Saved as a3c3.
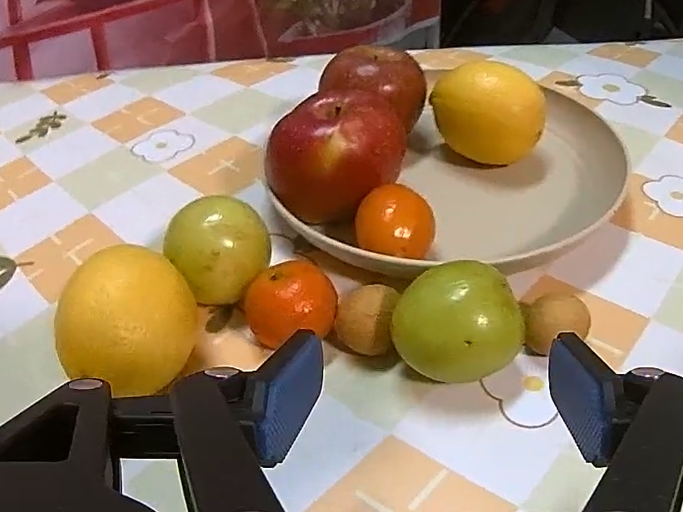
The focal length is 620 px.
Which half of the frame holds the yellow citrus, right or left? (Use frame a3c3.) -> Left.
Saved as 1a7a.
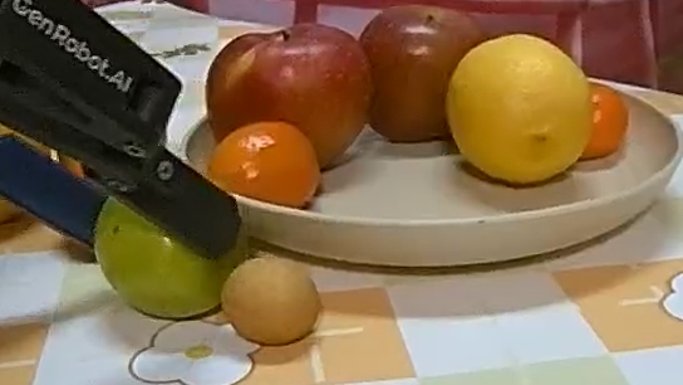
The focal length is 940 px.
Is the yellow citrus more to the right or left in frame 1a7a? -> Right.
